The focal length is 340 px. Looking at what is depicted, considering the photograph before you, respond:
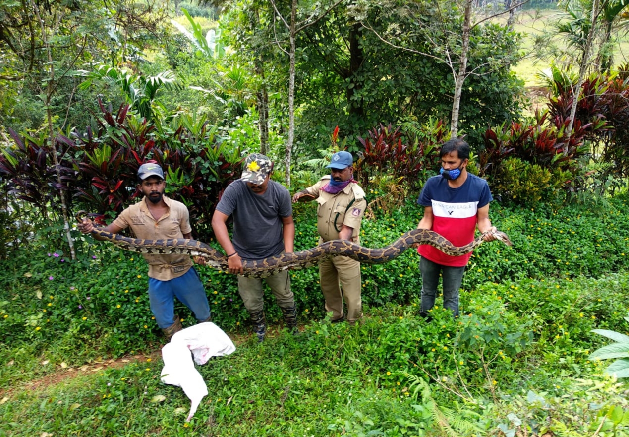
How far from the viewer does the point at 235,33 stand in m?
8.31

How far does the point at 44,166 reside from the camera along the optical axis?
15.2 feet

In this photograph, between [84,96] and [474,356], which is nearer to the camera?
[474,356]

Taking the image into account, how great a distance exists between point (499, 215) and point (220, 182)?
556 centimetres

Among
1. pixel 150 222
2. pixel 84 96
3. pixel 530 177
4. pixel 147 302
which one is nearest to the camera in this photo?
pixel 150 222

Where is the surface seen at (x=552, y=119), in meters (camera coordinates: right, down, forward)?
(6.03, -2.50, 8.62)

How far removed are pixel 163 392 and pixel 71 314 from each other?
1882 mm

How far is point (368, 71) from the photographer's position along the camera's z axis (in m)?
8.22

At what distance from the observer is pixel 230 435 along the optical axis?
3.14 m

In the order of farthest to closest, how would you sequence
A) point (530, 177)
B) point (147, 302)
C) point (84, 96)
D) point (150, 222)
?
point (84, 96) → point (530, 177) → point (147, 302) → point (150, 222)

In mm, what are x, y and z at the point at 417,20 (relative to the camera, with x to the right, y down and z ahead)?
(2268, -4371, 7535)

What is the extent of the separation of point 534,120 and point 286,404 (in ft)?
29.8

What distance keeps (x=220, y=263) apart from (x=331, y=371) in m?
1.76

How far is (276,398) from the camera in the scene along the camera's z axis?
137 inches

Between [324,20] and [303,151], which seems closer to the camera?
[324,20]

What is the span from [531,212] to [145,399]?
758 cm

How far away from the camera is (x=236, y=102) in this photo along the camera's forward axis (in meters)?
12.1

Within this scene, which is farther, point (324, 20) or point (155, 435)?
point (324, 20)

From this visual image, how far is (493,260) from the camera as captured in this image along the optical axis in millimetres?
5926

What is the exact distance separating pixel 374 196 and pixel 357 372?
372cm

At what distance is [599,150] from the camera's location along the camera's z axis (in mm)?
10484

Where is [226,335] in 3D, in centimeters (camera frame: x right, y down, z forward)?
(-106, 140, 410)

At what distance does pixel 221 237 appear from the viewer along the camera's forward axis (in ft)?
12.0
